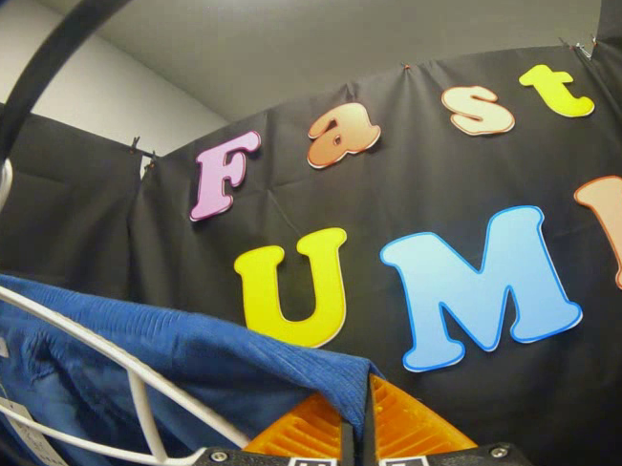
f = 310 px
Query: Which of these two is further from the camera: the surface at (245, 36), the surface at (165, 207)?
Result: The surface at (245, 36).
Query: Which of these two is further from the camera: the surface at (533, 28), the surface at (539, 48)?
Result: The surface at (533, 28).
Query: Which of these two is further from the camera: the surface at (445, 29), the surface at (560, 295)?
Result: The surface at (445, 29).
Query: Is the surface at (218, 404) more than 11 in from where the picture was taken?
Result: No.
